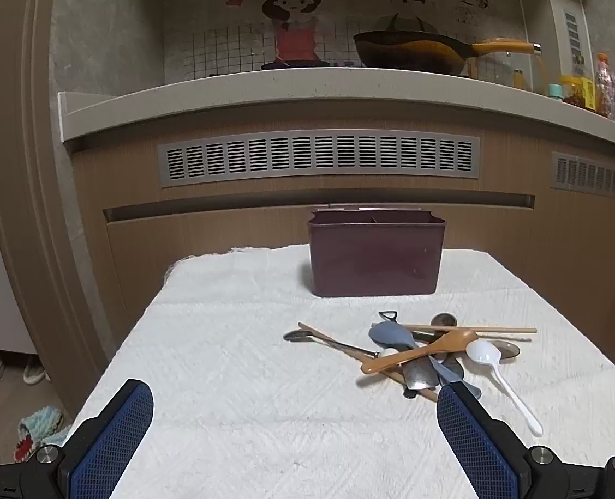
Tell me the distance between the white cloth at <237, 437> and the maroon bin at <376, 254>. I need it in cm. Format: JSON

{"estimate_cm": 28.7}

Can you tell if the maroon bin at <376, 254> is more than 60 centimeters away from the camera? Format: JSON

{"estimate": false}

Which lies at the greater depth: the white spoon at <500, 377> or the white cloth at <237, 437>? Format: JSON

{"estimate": "white spoon"}

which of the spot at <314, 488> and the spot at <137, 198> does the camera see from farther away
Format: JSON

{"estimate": "spot at <137, 198>"}

